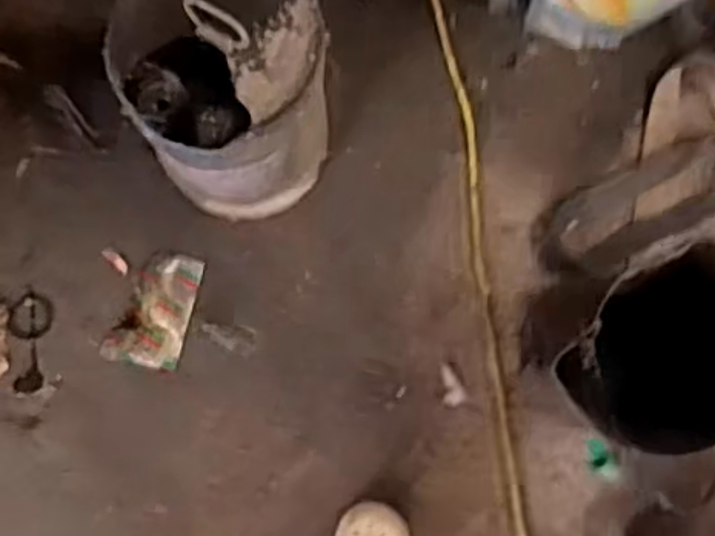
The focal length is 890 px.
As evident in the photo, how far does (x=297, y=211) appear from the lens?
1332 mm

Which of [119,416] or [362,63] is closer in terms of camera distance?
[119,416]

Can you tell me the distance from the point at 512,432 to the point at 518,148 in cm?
42.6

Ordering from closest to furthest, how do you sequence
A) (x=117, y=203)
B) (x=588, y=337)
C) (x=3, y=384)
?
(x=588, y=337)
(x=3, y=384)
(x=117, y=203)

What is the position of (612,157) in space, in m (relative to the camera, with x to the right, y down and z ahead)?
(0.388, -0.169, 1.372)

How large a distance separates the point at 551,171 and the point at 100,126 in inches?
27.43

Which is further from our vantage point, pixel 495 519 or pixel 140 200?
pixel 140 200

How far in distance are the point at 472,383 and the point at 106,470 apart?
0.544 meters

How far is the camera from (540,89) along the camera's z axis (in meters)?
1.378

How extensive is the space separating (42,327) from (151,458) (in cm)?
24.8

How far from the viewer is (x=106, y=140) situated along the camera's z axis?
4.535 ft

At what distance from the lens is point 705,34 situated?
1353mm

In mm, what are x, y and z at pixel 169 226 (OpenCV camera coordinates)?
(-301, -67, 1414)

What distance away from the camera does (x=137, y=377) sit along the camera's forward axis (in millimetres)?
1288

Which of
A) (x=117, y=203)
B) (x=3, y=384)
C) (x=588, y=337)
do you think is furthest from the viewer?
(x=117, y=203)

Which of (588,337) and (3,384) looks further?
(3,384)

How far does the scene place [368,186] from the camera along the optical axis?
4.415 feet

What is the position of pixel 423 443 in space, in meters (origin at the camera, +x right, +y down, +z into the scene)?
(0.095, 0.255, 1.294)

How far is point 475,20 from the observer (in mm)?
1410

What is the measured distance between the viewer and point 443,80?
1.397 m

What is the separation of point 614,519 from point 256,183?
0.695m

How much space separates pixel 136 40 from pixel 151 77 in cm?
4.6

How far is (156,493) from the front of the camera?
126.1cm
